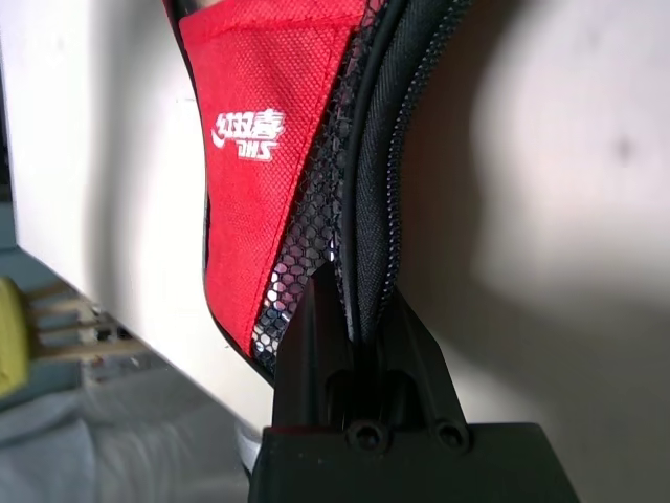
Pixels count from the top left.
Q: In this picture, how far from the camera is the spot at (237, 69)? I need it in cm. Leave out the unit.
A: 12.6
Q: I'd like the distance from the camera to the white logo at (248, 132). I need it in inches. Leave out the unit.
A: 5.1
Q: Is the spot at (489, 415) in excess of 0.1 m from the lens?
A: Yes.
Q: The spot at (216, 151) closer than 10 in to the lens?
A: Yes.
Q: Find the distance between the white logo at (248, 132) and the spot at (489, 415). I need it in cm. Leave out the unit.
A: 12.6
